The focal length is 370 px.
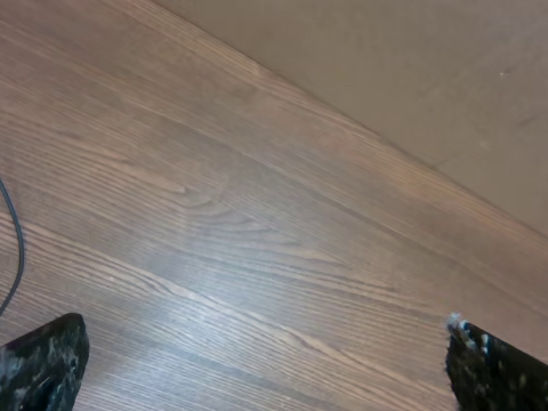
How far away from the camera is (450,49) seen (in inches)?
19.29

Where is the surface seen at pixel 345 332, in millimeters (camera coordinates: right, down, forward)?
(105, 187, 544)

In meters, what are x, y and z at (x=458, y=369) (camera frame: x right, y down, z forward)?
(0.045, 0.040, 0.091)

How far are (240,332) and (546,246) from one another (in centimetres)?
69.6

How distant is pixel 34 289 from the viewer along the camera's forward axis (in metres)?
0.409

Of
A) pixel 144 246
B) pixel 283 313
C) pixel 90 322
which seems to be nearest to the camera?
pixel 90 322

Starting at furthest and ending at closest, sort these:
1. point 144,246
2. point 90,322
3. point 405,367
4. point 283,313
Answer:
1. point 405,367
2. point 283,313
3. point 144,246
4. point 90,322

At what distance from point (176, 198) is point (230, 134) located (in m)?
0.131

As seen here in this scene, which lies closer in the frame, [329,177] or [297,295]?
[297,295]

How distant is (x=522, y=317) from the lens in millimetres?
697

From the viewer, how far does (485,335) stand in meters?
0.082

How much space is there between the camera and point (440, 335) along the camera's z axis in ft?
2.001

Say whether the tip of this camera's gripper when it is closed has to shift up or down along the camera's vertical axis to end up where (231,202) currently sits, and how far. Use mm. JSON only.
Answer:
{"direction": "up", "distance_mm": 38}

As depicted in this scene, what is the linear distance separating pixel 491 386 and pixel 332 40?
1.756 ft

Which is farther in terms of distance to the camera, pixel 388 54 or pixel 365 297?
pixel 365 297

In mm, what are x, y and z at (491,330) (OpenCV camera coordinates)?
(389, 223, 658)

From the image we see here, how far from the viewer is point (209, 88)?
0.565 meters

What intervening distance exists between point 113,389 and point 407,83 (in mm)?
566

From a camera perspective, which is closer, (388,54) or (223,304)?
(223,304)

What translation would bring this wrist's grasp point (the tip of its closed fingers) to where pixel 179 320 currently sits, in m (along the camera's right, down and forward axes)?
(-0.116, 0.109, 0.364)

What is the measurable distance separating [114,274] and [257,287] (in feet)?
0.603

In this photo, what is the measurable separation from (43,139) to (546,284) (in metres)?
0.923

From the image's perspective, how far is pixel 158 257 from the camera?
1.542 ft

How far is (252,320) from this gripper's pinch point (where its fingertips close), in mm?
418

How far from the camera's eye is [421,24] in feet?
1.549

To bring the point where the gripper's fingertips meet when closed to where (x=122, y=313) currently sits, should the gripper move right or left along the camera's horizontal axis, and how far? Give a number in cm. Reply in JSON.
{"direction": "left", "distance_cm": 17.8}

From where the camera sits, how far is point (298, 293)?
53.1 cm
